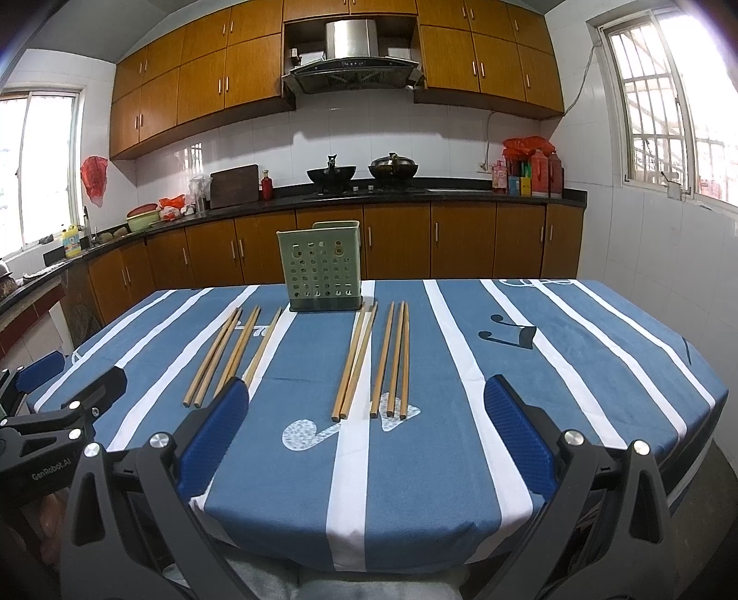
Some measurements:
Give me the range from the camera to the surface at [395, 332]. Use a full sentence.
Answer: The surface at [395, 332] is at a depth of 419 mm.
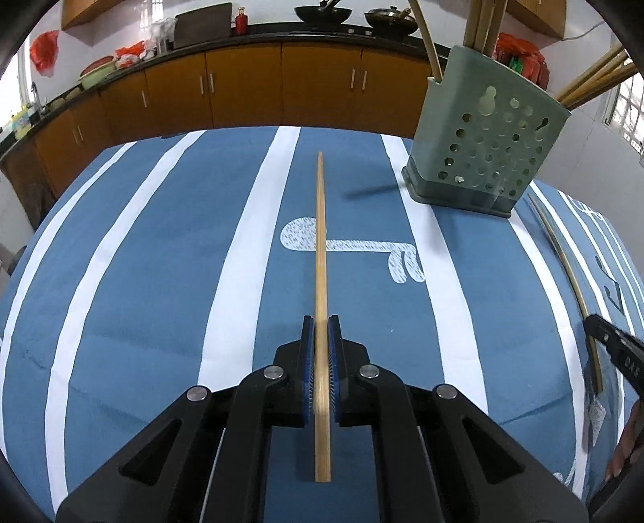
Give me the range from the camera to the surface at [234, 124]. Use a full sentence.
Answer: The surface at [234, 124] is at a depth of 1158 mm.
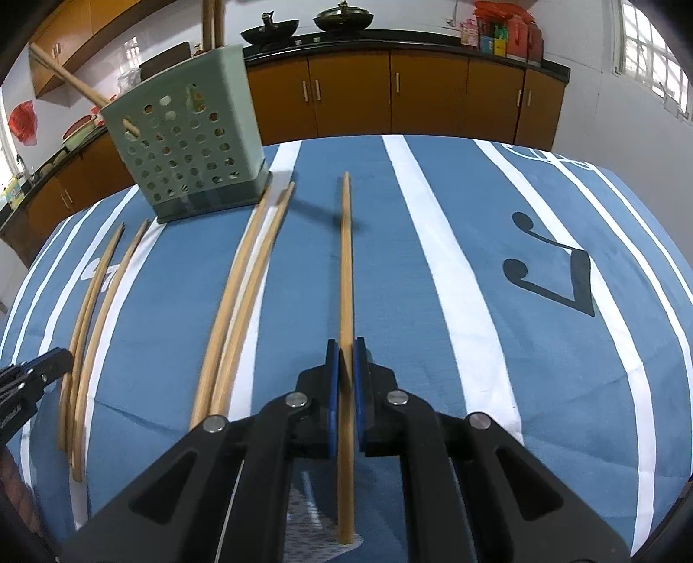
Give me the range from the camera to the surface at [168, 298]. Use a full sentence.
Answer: The surface at [168, 298] is at a depth of 165 mm.
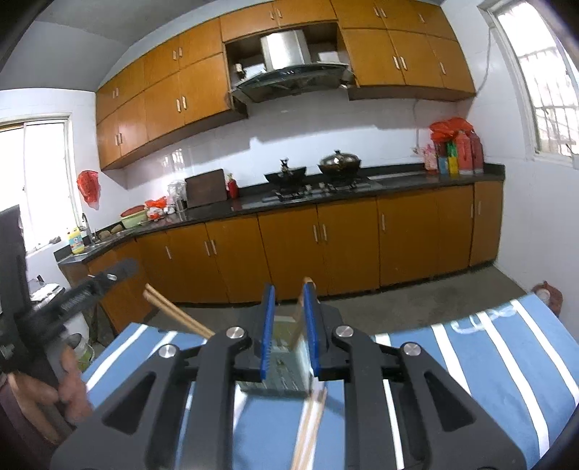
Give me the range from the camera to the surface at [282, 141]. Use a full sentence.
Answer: The surface at [282, 141] is at a depth of 1799 mm.
